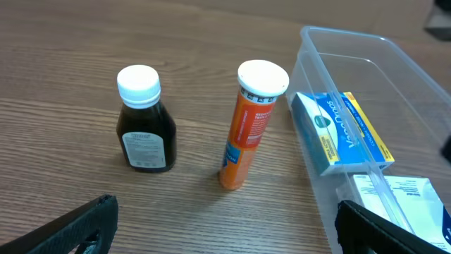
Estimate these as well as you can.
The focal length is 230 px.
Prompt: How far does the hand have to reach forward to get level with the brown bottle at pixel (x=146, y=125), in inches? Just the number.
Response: 3.8

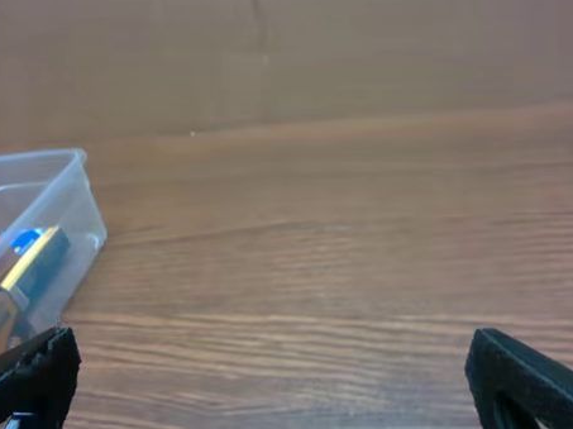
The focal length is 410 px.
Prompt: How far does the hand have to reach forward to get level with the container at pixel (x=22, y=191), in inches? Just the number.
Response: 12.8

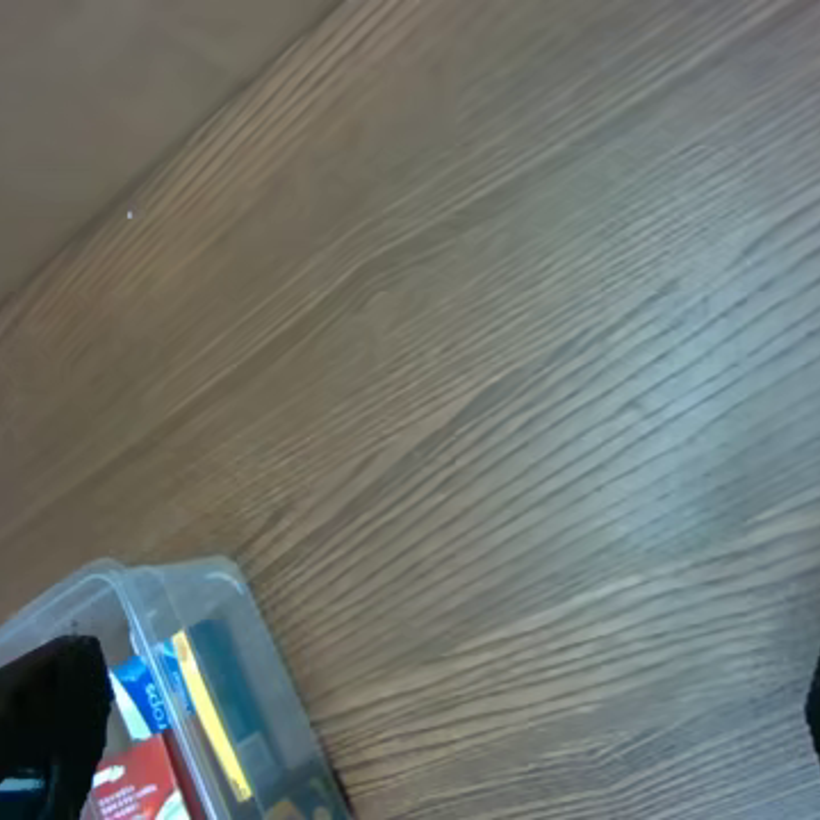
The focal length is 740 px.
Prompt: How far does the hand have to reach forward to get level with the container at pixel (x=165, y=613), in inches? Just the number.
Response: 10.1

